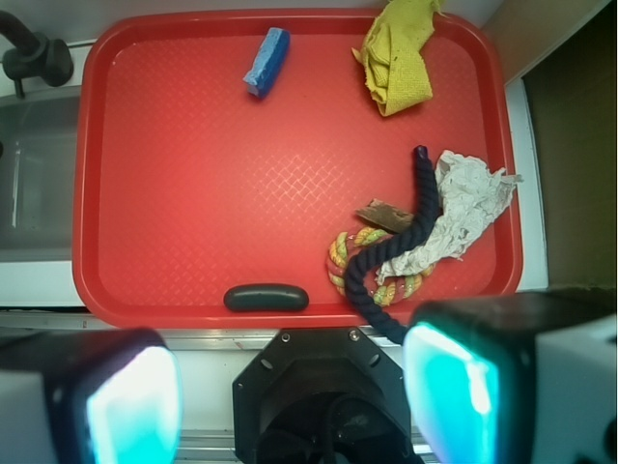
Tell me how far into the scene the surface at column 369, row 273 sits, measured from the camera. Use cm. 28.5 cm
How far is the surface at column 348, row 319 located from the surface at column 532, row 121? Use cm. 28.1 cm
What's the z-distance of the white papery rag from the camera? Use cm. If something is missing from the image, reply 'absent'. 27.7 cm
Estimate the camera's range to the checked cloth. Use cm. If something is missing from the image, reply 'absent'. absent
